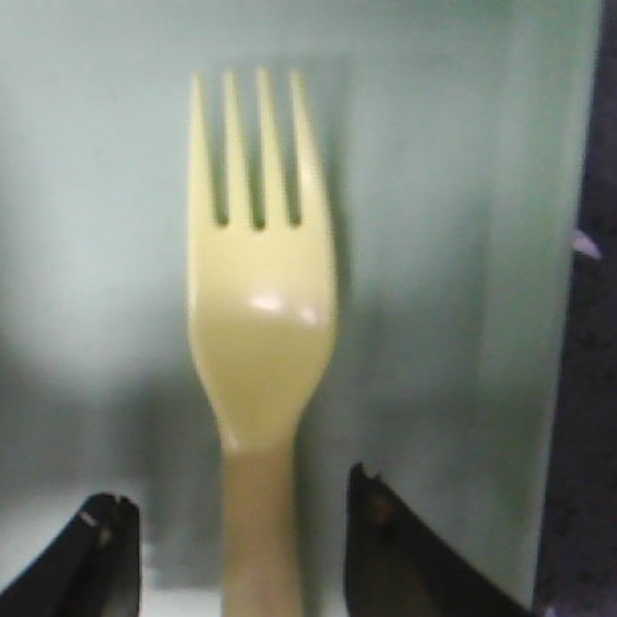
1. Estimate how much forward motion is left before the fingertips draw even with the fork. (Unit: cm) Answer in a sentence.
The remaining forward travel before the fingers are even with the fork is 1.9 centimeters.
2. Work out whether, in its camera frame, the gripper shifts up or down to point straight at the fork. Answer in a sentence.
Going by the hand-eye camera, the hand must shift toward the fork up.
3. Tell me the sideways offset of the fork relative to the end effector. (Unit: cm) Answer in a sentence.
The lateral shift required before the jaws line up with the fork is 0.3 centimeters right.
